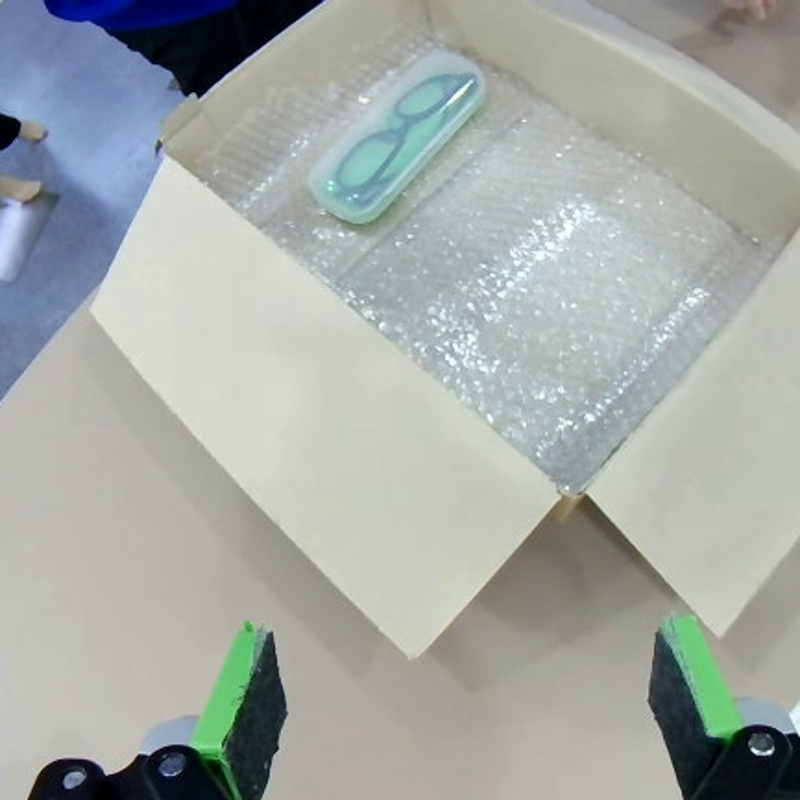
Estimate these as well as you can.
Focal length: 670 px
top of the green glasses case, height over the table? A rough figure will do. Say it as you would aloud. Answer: four centimetres
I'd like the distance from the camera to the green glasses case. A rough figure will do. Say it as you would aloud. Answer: forty-five centimetres
